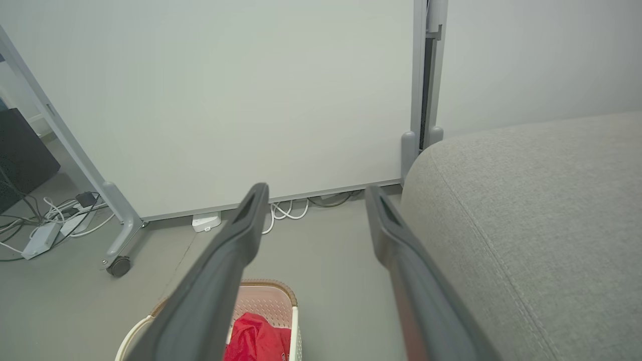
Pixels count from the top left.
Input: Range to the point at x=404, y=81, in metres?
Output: 0.620 m
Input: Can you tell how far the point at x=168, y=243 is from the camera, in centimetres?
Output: 83.4 cm
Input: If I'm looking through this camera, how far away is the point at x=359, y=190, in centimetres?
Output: 90.4 cm
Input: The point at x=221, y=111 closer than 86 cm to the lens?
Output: yes
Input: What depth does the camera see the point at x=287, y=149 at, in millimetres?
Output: 719 mm
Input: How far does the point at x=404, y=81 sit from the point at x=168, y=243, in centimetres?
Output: 90.1 cm
